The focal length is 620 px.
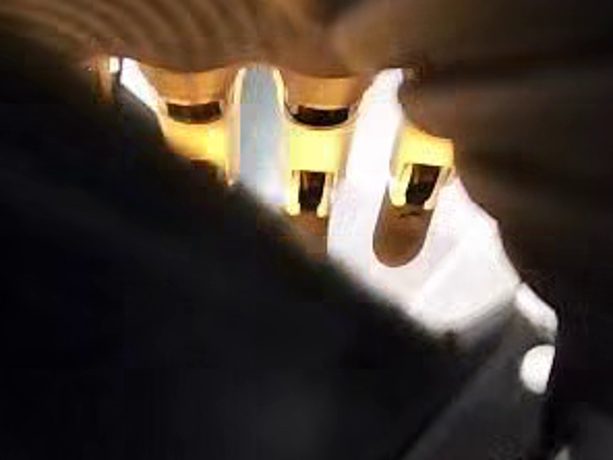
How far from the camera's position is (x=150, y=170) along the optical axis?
0.064m

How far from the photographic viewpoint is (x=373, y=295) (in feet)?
0.350

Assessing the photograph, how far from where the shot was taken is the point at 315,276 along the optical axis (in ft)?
0.274

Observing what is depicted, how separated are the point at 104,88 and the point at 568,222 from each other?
5.8 centimetres

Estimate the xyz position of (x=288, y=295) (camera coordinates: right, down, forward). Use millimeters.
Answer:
(-2, 8, 80)

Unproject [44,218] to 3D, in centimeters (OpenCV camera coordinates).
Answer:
(-2.5, -0.1, 5.9)

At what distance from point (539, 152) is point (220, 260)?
0.129ft

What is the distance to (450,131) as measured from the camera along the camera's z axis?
76 mm

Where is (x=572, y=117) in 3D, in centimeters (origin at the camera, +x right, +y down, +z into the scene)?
(2.9, -1.2, 7.4)

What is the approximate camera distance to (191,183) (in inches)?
2.65

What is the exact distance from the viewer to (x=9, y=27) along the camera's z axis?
0.056 metres

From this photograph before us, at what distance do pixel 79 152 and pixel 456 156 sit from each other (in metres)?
0.044

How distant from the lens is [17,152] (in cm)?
5.5

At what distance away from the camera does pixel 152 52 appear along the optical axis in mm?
62

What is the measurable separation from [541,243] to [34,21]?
0.209 ft

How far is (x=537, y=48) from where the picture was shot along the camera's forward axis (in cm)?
7.0

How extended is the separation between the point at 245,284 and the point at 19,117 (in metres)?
0.029
